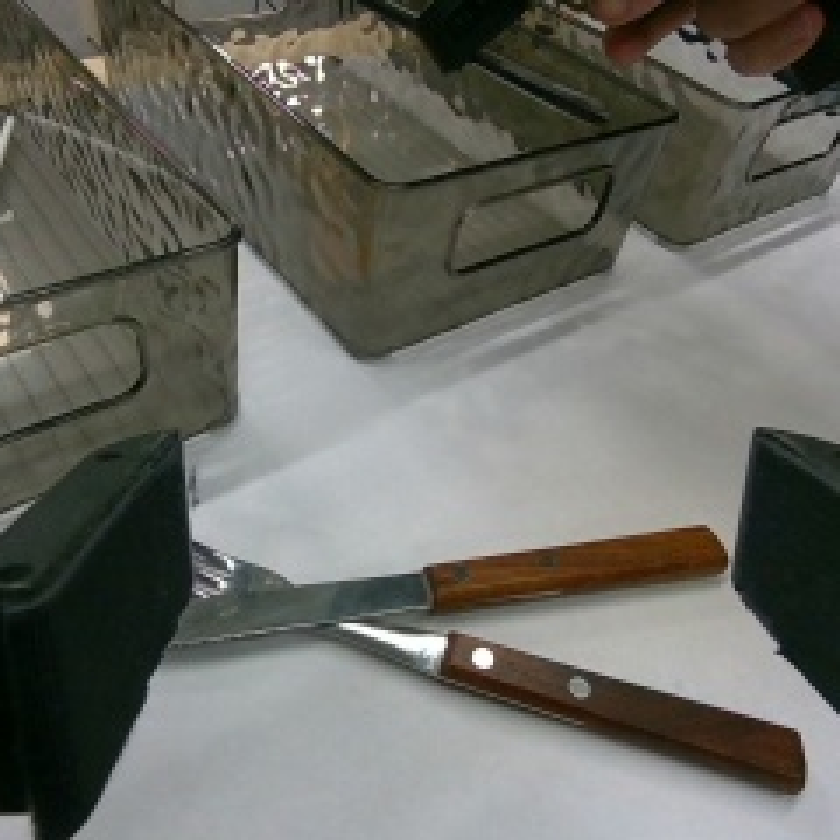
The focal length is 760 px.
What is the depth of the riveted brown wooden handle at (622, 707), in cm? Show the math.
Actual size: about 9.5 cm
Opposite edges: (448, 652), (804, 765)
Size in pixels = sqrt((804 - 448)^2 + (765 - 652)^2) = 374 px
Depth = focal length * actual size / size in pixels = 760 * 9.5 / 374 = 19.3 cm
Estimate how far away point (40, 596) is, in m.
0.064
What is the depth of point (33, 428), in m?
0.212
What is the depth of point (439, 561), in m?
0.235
